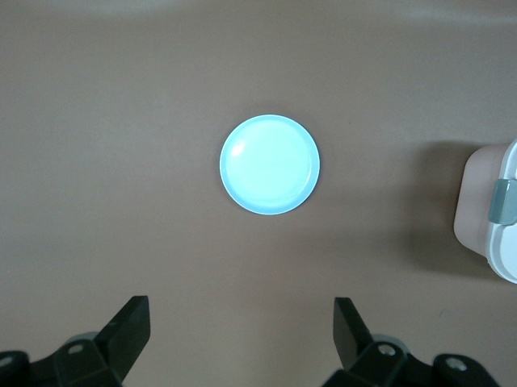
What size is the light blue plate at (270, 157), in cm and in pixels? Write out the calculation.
Physical size ≈ 18.5 cm
Edges: (225, 186), (314, 142)
Size in the image = √((314 - 225)² + (186 - 142)²) = 99 px
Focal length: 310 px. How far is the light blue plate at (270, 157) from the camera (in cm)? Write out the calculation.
Depth = focal length × physical size / size in the image = 310 × 18.5 / 99 = 57.9 cm
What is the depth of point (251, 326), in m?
0.633
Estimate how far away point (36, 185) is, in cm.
61.3
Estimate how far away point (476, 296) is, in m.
0.616
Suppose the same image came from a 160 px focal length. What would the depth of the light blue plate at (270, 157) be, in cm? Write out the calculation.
Depth = focal length × physical size / size in the image = 160 × 18.5 / 99 = 29.9 cm
